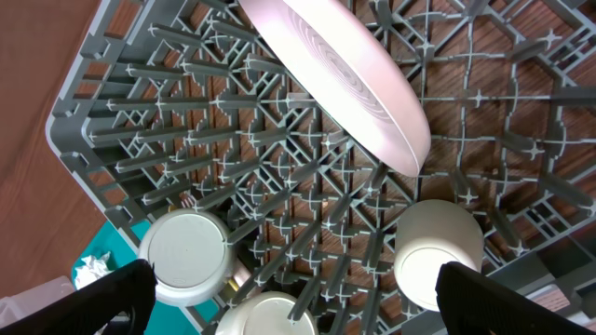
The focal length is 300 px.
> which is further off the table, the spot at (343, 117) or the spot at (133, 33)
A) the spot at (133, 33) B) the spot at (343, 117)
A
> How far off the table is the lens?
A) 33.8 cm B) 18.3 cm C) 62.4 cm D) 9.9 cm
A
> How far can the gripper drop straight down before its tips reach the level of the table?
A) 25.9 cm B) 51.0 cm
A
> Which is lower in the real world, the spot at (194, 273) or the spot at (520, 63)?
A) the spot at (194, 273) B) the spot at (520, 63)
B
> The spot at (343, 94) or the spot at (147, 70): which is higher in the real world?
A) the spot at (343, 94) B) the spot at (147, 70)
B
